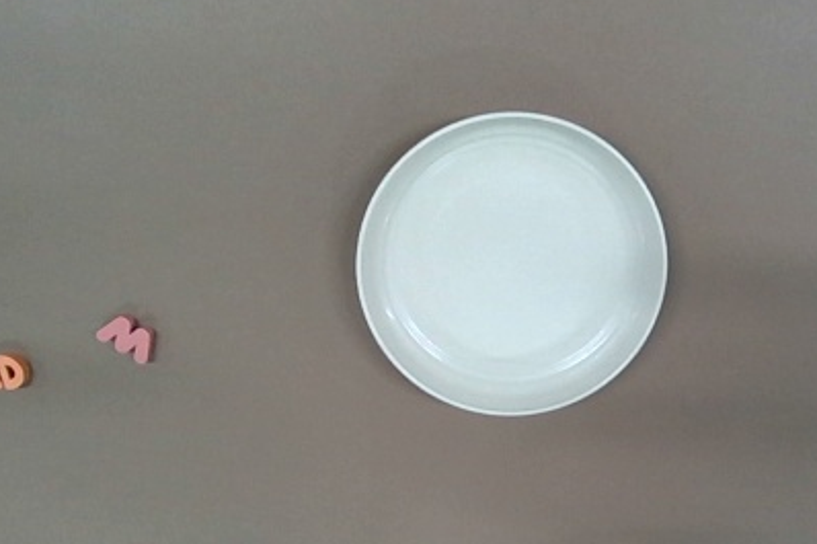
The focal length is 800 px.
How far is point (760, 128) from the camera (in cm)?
50.5
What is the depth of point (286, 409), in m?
0.560
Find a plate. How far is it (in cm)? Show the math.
Location: (512, 237)
Opposite edges: (358, 264), (666, 264)
Apparent span = 666 - 358 = 308 px
Actual span: about 19.7 cm
Depth = focal length * actual span / apparent span = 800 * 19.7 / 308 = 51.2 cm
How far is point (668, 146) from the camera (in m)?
0.506
